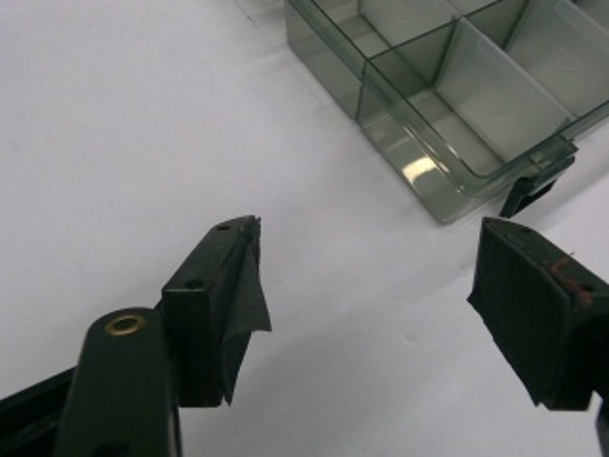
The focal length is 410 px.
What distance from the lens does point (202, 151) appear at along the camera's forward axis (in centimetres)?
18.6

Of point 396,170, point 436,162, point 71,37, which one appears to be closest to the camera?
point 436,162

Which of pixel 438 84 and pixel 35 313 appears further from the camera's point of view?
pixel 438 84

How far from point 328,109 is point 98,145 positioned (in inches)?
4.11

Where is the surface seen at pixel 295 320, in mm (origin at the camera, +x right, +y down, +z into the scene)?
(-3, 34, 155)

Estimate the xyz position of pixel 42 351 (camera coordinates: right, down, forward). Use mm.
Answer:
(-91, 43, 149)

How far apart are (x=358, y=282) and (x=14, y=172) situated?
151 millimetres

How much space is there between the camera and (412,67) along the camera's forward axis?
0.578 feet

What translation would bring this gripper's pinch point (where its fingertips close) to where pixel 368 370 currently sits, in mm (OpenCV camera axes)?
(7, 44, 35)

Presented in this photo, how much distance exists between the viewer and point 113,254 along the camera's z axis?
16.5 cm

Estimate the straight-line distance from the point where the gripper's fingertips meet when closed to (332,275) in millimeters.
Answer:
51

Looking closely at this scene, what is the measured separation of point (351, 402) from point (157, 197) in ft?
0.367

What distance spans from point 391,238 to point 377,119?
50 mm

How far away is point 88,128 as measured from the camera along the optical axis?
18.9 centimetres

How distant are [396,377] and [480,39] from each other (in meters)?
0.136

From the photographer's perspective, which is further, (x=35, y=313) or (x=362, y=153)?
(x=362, y=153)

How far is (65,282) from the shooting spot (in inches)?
6.28

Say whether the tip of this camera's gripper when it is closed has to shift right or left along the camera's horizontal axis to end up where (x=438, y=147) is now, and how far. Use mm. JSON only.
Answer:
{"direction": "right", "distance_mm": 31}

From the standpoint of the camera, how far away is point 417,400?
0.144m

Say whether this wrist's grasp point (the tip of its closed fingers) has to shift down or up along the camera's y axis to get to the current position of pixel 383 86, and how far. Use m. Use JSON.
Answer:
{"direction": "up", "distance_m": 0.060}

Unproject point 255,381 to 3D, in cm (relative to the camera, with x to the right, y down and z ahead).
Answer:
(-1.7, 5.4, 14.6)

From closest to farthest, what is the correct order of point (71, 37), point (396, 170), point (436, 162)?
1. point (436, 162)
2. point (396, 170)
3. point (71, 37)

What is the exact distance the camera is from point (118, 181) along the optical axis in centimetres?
17.8

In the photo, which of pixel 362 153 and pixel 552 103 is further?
pixel 362 153

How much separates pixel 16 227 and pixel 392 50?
6.44 inches

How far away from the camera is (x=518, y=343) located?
0.262 feet

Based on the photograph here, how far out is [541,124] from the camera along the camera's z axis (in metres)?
0.157
